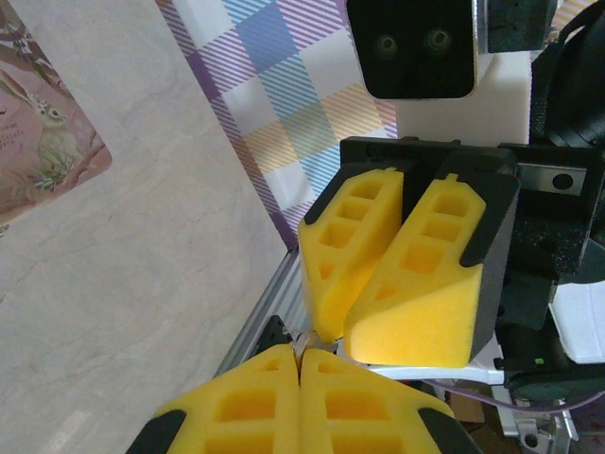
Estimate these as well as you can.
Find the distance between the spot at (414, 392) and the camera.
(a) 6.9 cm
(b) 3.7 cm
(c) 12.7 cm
a

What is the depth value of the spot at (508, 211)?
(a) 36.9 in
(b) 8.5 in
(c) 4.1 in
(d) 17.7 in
c

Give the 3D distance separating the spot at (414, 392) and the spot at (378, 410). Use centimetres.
0.8 cm

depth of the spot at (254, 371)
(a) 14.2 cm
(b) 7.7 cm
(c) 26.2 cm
b

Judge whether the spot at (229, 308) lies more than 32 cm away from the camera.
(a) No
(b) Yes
b

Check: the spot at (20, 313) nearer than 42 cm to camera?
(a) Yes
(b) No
a

